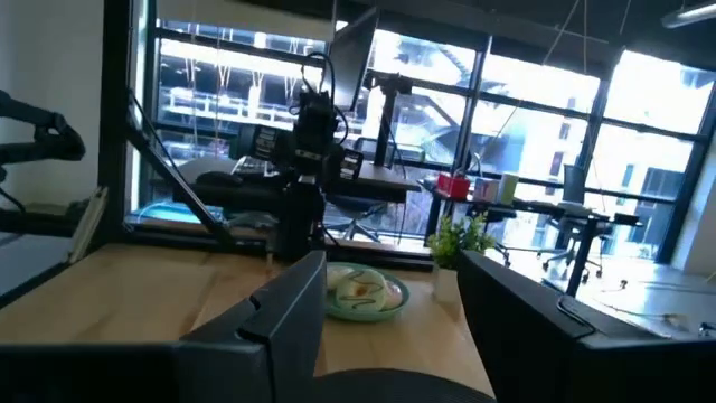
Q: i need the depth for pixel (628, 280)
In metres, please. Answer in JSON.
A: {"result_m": 3.50}
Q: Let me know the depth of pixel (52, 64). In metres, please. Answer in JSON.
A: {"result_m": 2.33}
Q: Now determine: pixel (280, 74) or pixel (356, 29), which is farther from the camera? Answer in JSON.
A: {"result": "pixel (280, 74)"}
